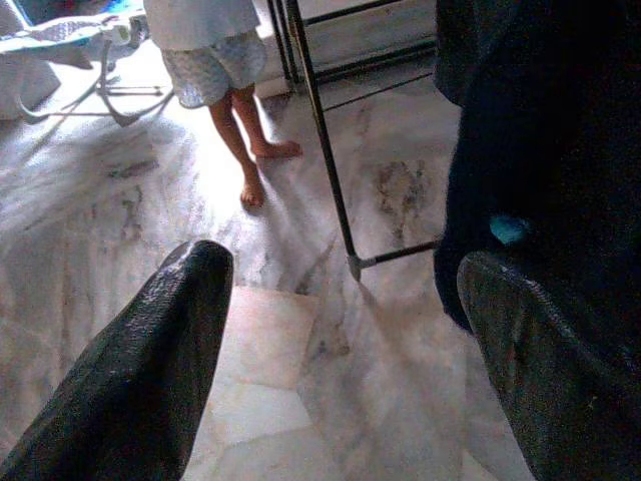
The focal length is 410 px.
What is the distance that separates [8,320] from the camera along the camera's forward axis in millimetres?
984

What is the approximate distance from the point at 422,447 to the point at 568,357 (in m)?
0.72

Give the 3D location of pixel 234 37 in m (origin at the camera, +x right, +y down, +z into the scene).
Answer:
(-0.198, -0.454, 0.890)

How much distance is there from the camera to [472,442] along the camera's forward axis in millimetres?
676

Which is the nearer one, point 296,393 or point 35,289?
point 296,393

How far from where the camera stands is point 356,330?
83.0 cm

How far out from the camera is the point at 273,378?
2.613 feet

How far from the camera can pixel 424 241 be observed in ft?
3.06

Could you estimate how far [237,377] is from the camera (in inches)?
31.84

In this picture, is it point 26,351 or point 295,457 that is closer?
point 295,457

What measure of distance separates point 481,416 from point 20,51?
1.51 metres

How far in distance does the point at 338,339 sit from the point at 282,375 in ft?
0.43

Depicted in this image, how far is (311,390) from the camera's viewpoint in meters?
0.77

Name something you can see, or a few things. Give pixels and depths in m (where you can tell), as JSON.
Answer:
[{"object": "pale marble floor", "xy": [299, 331], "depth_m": 0.848}, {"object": "dark navy garment", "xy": [547, 150]}, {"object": "black rack leg", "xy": [322, 140], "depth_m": 0.735}]

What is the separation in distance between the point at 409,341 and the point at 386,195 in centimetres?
39.3

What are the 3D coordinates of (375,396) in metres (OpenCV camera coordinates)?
(0.095, 0.287, 0.746)

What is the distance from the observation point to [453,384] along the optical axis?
0.74 m

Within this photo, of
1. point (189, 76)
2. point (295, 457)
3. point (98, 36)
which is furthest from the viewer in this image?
point (98, 36)
